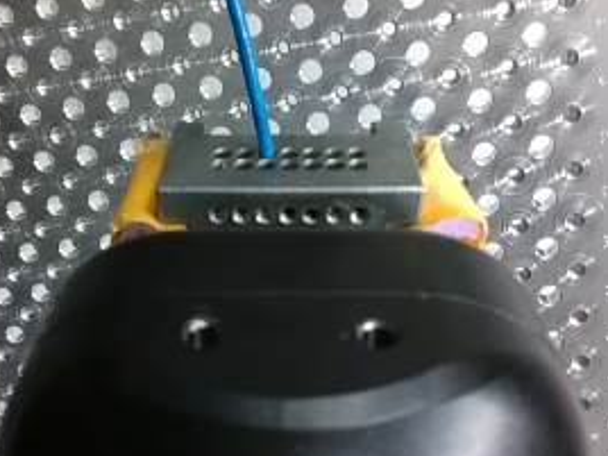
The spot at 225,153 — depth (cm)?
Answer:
14.9 cm, roughly.
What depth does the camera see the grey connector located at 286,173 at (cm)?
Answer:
Depth: 14.2 cm.
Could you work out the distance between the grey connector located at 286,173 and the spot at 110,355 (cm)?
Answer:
Best guess: 6.7 cm.
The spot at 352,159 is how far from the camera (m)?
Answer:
Around 0.146 m.
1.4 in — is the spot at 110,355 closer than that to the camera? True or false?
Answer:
false
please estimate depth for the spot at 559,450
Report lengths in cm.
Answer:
Maybe 8.8 cm.
